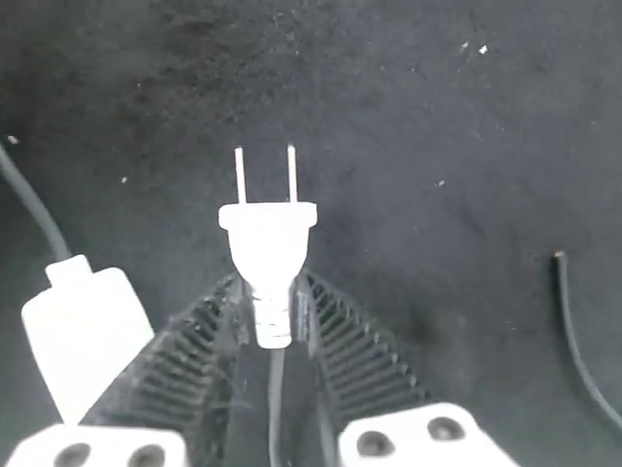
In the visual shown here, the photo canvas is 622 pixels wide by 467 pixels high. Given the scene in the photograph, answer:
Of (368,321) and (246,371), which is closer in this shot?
(368,321)

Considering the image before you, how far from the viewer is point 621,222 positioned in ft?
0.567

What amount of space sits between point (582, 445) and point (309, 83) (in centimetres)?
18.2

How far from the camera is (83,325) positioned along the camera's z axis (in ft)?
0.455

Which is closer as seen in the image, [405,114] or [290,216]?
[290,216]

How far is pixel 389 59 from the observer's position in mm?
149

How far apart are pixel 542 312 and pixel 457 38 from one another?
0.346 feet

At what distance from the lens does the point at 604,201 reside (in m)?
0.170

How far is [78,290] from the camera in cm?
13.9

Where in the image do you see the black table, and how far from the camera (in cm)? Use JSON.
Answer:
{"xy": [438, 112], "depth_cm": 15.5}

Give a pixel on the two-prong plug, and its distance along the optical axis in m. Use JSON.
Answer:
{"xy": [269, 236], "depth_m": 0.112}

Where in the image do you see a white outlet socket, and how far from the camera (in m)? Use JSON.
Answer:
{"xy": [86, 328], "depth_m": 0.139}

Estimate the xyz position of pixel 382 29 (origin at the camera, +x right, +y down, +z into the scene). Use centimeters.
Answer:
(2.3, -6.6, 14.7)

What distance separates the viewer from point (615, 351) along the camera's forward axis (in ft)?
0.601

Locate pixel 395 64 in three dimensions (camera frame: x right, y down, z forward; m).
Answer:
(0.028, -0.056, 0.150)

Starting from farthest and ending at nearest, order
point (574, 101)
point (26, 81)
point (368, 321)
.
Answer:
point (574, 101)
point (26, 81)
point (368, 321)

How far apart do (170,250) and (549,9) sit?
5.96 inches

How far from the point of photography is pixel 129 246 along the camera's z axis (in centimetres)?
15.0

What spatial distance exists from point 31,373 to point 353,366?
12.3cm

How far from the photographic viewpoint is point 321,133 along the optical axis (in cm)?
15.1
